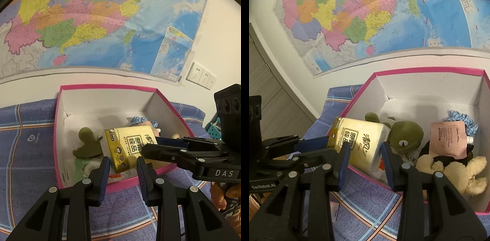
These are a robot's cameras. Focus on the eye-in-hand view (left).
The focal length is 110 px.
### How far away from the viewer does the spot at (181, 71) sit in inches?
14.1

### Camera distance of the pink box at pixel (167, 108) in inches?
12.4

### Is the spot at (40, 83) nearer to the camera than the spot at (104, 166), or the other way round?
spot at (104, 166)

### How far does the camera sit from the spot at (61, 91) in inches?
9.6

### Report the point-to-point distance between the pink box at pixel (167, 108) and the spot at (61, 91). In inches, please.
11.5

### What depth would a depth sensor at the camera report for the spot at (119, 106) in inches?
14.3

